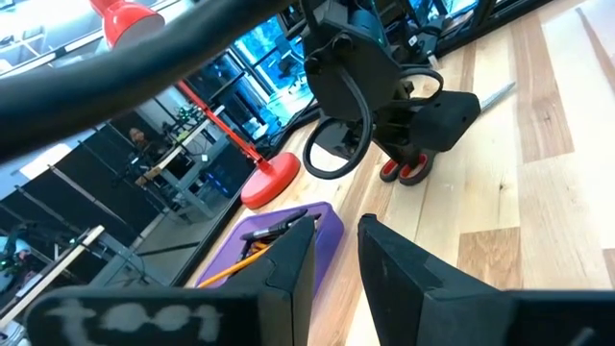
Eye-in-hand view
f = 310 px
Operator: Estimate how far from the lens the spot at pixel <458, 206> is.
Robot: 29.8 cm
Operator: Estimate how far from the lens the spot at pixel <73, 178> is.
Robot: 346.1 cm
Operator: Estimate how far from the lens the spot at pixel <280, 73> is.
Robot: 467.0 cm
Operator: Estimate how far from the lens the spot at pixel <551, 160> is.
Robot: 26.9 cm
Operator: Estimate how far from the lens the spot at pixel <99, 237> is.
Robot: 263.9 cm
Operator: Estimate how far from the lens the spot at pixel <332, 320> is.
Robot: 29.3 cm
